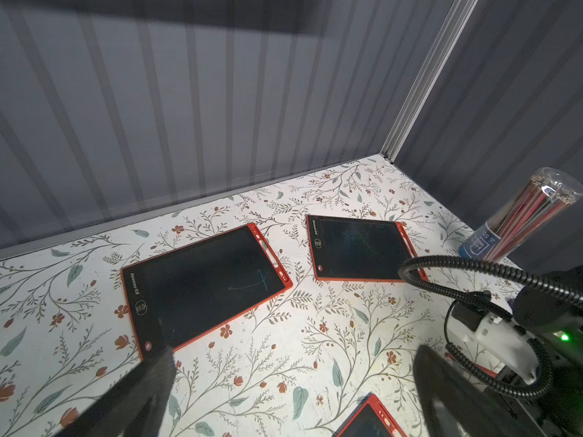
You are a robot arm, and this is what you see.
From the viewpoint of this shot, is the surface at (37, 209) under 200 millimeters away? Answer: No.
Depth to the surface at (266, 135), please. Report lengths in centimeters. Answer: 50.8 centimeters.
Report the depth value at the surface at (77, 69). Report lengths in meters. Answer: 0.294 meters.
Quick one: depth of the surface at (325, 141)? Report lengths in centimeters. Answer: 61.5 centimeters.
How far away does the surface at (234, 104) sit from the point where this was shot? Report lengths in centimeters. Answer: 42.6 centimeters.
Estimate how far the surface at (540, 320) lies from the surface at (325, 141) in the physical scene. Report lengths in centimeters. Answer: 50.4 centimeters.
